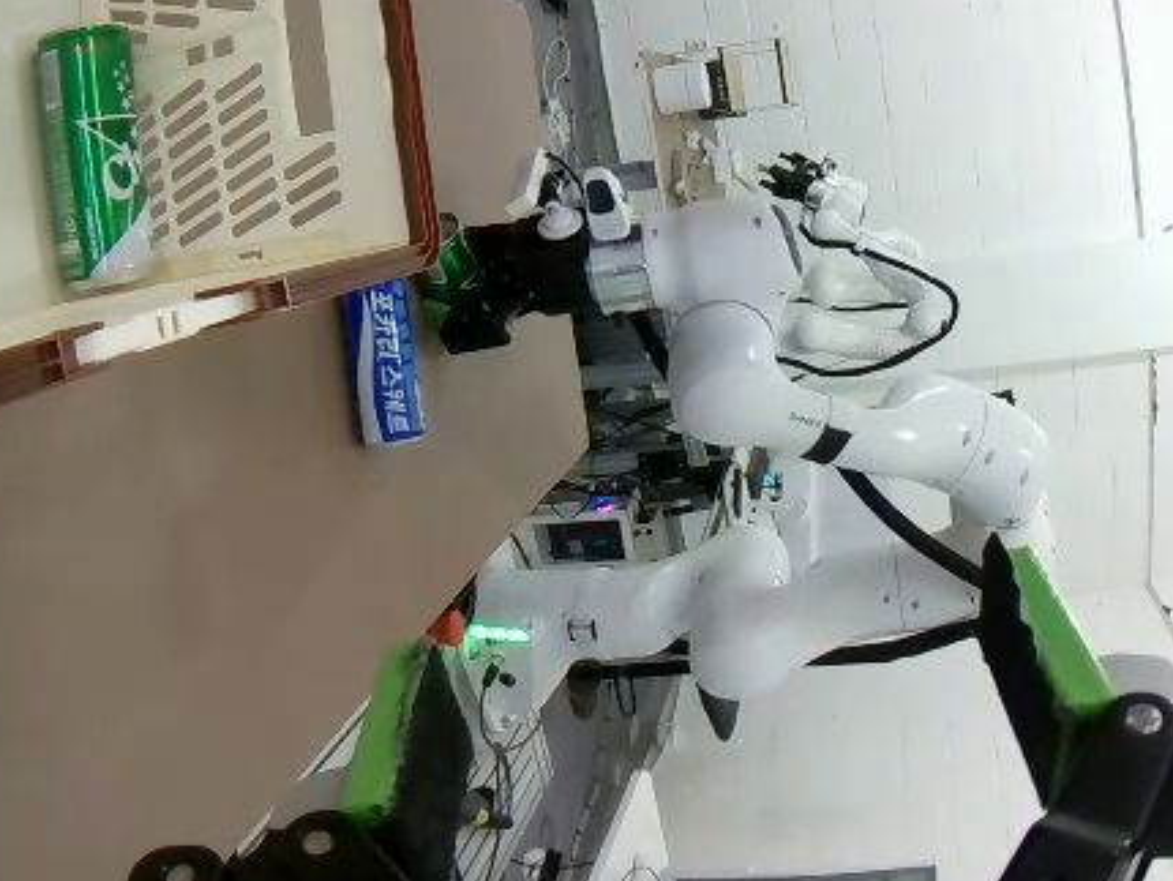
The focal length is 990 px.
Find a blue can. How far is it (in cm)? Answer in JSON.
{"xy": [394, 328], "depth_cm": 73.9}
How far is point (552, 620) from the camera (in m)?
1.153
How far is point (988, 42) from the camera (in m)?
4.073
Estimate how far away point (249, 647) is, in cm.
58.1
